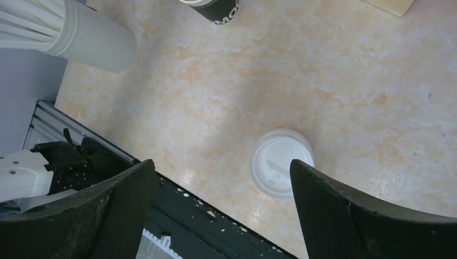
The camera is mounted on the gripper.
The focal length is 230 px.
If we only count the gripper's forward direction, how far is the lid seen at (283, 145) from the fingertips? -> Approximately 12.1 centimetres.
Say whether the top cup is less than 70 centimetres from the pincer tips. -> Yep
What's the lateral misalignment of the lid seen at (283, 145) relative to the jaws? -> 8.3 centimetres right.
